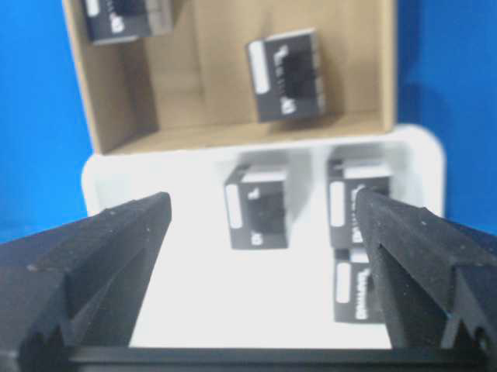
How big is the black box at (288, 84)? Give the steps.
Physical span ≈ 5.9 cm
Edge pixels: (280, 34), (294, 118)
Span in pixels = √((294 - 280)² + (118 - 34)²) = 85 px
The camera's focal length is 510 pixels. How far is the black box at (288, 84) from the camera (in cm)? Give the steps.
Distance from the camera = focal length · physical span / span in pixels = 510 · 5.9 / 85 = 35.4 cm
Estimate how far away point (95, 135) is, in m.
0.376
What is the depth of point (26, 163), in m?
0.474
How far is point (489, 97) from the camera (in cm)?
39.2
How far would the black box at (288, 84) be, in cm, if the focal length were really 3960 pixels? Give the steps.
Distance from the camera = focal length · physical span / span in pixels = 3960 · 5.9 / 85 = 274.9 cm
